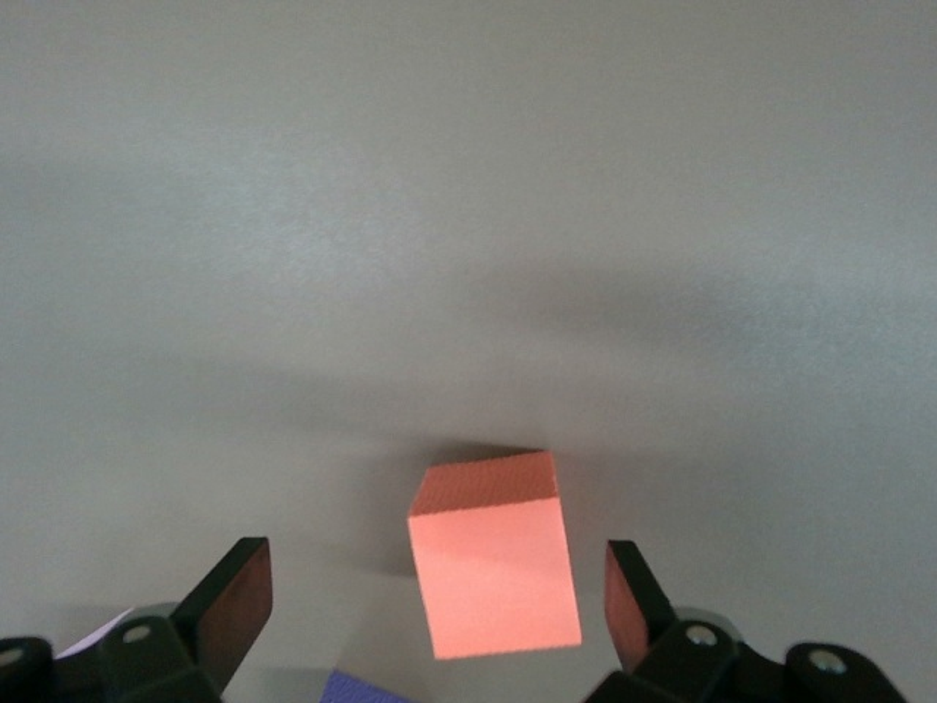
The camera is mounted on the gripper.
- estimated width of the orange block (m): 0.06
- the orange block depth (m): 0.22
